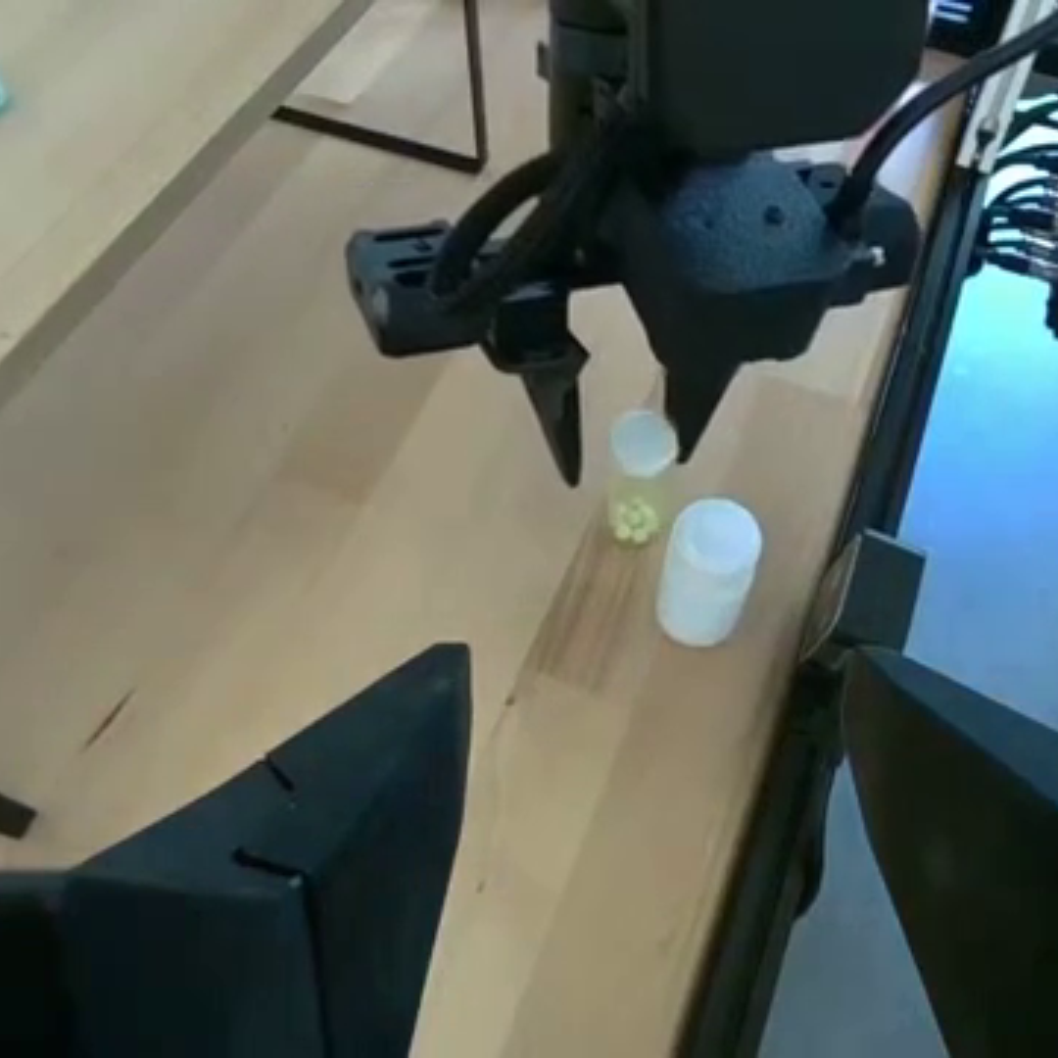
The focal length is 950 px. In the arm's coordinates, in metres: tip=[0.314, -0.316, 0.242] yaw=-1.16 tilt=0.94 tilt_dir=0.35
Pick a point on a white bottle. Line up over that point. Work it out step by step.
White bottle: at (715, 548)
Where the gripper would land: (546, 1008)
Error right in the image ≈ 0.053 m
Error up in the image ≈ 0.136 m
Image right, in the arm's axes = (cos(yaw), sin(yaw)) = (cos(-1.16), sin(-1.16)) = (0.399, -0.917)
Image up, in the arm's axes = (-sin(yaw), cos(yaw)) = (0.917, 0.399)
Move = error right · image right + error up · image up = 0.053 · (0.399, -0.917) + 0.136 · (0.917, 0.399) = (0.146, 0.006) m
New position = tip + move = (0.314, -0.316) + (0.146, 0.006) = (0.460, -0.310) m
Length of the move = √(0.146² + 0.006²) = 0.146 m
Lined up before moving (within 0.02 m)? 0.146 ≥ 0.02, so no
